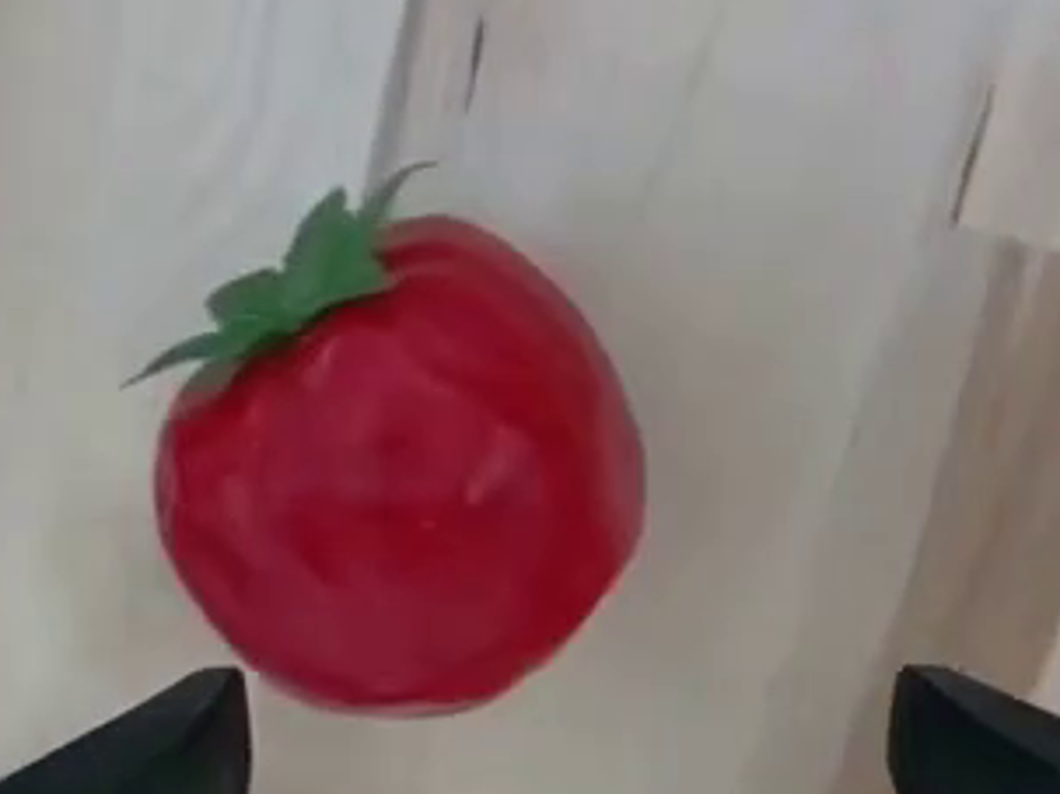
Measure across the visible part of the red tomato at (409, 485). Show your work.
Physical size ≈ 6.5 cm
Edges: (231, 281), (555, 653)
Size in the image = √((555 − 231)² + (653 − 281)²) = 493 px
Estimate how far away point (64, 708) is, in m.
0.21
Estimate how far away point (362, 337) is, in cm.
13.3
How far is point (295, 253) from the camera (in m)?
0.14
